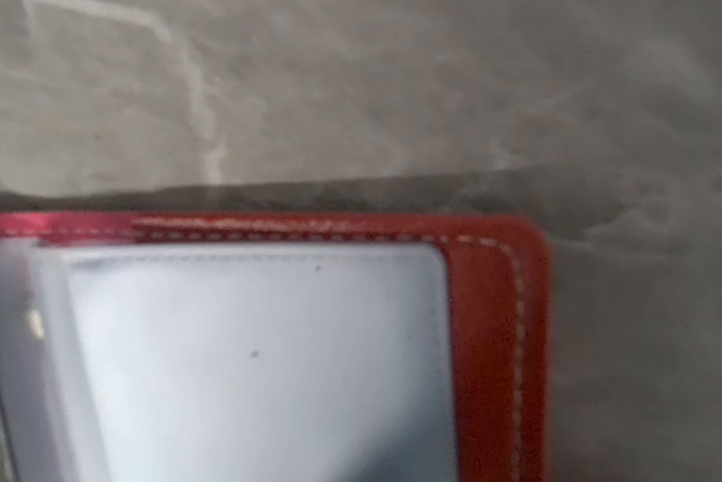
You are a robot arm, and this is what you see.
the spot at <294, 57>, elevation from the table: 0.0 centimetres.
